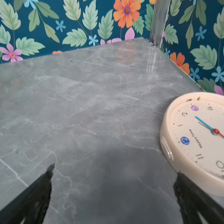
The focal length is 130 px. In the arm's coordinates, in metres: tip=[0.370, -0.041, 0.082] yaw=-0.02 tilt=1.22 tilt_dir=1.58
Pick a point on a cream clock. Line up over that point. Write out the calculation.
Cream clock: at (218, 143)
Spot straight below the gripper: (114, 200)
Offset right in the image: about 0.129 m
Offset up in the image: about 0.050 m
Image right, in the arm's axes = (cos(yaw), sin(yaw)) = (cos(-0.02), sin(-0.02)) = (1.000, -0.020)
Image up, in the arm's axes = (-sin(yaw), cos(yaw)) = (0.020, 1.000)
Move = offset right * image right + offset up * image up = 0.129 * (1.000, -0.020) + 0.050 * (0.020, 1.000) = (0.130, 0.047) m
Goal = tip + move = (0.370, -0.041) + (0.130, 0.047) = (0.500, 0.006) m
Length of the move = sqrt(0.130^2 + 0.047^2) = 0.138 m
Lined up to begin with (within 0.02 m)? 0.138 >= 0.02, so no
